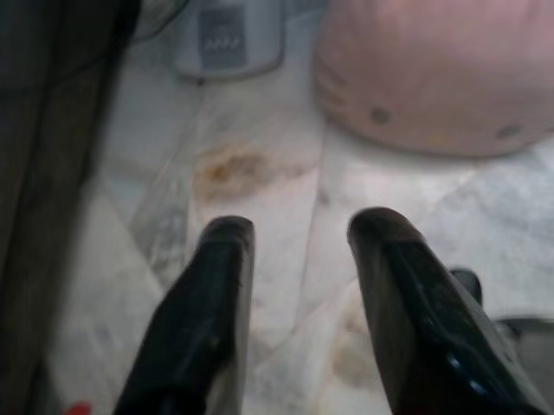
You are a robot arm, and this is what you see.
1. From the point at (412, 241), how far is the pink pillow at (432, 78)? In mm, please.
467 mm
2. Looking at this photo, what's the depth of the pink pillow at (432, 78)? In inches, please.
18.5 in
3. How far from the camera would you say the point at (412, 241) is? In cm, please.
7.5 cm
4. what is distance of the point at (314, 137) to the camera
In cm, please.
69.5 cm
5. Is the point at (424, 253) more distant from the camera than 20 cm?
No
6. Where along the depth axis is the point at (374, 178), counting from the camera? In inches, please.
25.8 in
